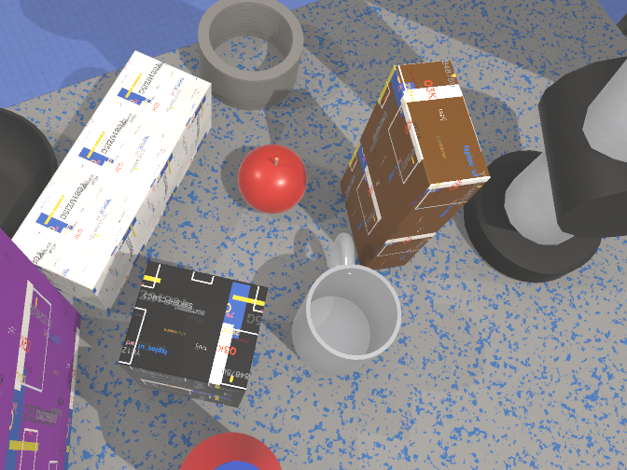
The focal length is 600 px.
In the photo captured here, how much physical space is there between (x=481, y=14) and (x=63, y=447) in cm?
57.8

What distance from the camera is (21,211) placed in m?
0.497

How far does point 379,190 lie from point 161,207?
0.609 feet

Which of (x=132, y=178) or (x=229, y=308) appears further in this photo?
(x=132, y=178)

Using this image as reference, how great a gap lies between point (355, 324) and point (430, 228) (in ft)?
0.368

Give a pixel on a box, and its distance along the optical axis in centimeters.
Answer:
(411, 164), 38.6 centimeters

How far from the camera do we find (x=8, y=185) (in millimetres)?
504

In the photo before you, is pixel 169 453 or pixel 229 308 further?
pixel 169 453

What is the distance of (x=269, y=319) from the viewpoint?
503 mm

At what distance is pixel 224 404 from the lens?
46.6cm

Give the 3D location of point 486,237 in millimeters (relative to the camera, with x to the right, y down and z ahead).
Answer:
(149, 2, 527)

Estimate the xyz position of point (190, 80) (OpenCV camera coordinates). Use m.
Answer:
(-0.100, -0.126, 0.489)

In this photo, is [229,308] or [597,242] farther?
[597,242]

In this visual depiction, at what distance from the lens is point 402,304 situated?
1.724ft

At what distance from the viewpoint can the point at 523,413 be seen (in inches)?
20.02

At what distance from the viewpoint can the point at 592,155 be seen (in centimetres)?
40.8

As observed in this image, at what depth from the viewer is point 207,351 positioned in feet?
1.186

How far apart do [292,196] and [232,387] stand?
0.191 m

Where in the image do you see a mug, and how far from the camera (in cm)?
(345, 315), 51.0 cm
